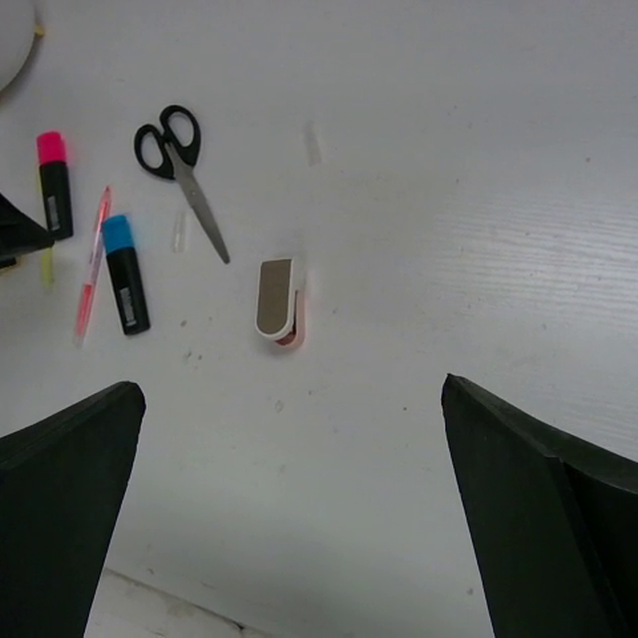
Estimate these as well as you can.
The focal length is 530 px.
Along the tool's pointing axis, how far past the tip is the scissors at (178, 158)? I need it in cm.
32.1 centimetres
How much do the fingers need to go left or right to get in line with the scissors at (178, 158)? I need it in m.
left by 0.107 metres
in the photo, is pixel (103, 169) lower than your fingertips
no
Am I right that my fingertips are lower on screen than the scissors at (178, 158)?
yes
